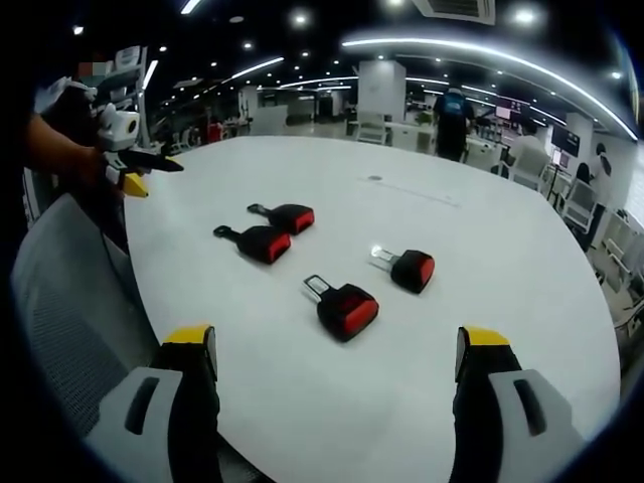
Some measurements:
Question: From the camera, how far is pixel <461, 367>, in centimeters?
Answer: 7.0 cm

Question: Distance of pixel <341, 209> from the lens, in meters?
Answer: 0.425 m

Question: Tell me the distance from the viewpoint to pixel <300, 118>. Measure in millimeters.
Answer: 5193 mm

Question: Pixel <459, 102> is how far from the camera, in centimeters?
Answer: 202.0 cm

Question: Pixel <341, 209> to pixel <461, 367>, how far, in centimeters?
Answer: 37.5 cm

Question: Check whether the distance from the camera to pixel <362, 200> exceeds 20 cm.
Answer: yes

